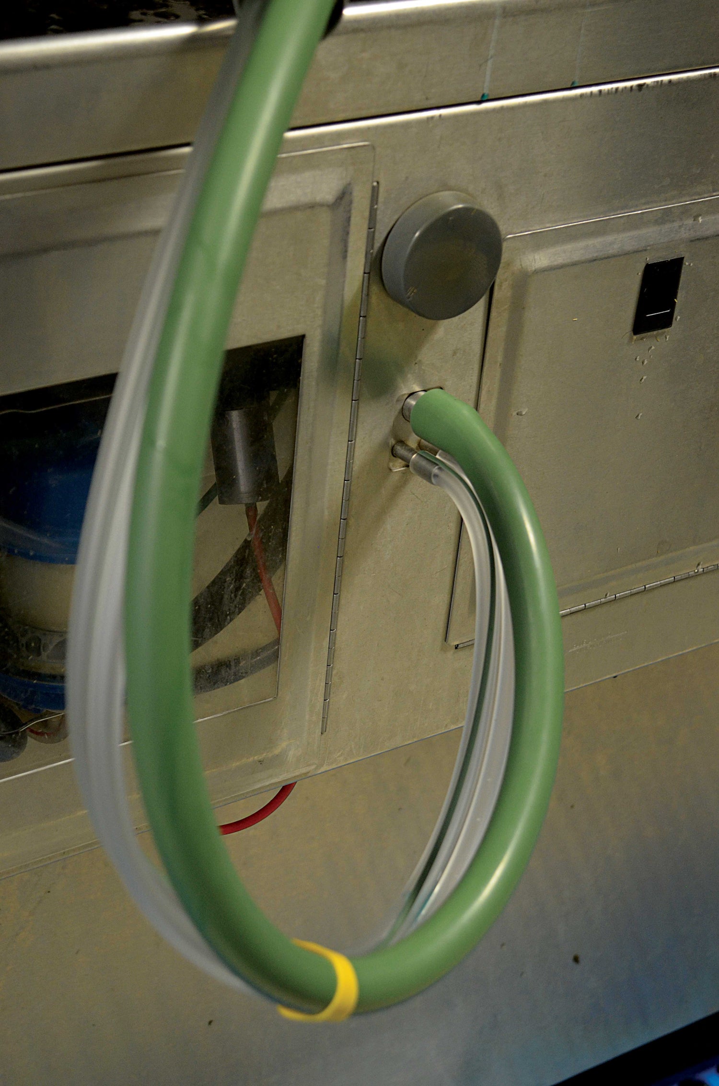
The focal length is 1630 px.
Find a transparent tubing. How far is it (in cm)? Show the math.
Position in the image: (477, 722)
Opposite edges: (416, 927), (464, 474)
Size in pixels = sqrt((464 - 416)^2 + (927 - 474)^2) = 456 px
True size ≈ 22.3 cm
Depth = focal length * true size / size in pixels = 1630 * 22.3 / 456 = 79.7 cm
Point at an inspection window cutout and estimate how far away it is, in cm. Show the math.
Position in the image: (244, 529)
Opposite edges: (225, 711), (264, 343)
Size in pixels = sqrt((264 - 225)^2 + (711 - 343)^2) = 370 px
True size ≈ 18.0 cm
Depth = focal length * true size / size in pixels = 1630 * 18.0 / 370 = 79.3 cm
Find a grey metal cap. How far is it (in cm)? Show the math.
Position in the image: (441, 255)
Opposite edges: (411, 309), (472, 202)
Size in pixels = sqrt((472 - 411)^2 + (309 - 202)^2) = 123 px
True size ≈ 5.5 cm
Depth = focal length * true size / size in pixels = 1630 * 5.5 / 123 = 72.9 cm
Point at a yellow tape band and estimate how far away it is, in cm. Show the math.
Position in the image: (341, 990)
Opposite edges: (321, 1021), (340, 953)
Size in pixels = sqrt((340 - 321)^2 + (1021 - 953)^2) = 71 px
True size ≈ 2.8 cm
Depth = focal length * true size / size in pixels = 1630 * 2.8 / 71 = 64.3 cm
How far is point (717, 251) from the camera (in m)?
0.845
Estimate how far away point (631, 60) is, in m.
0.759
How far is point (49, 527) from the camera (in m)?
0.756
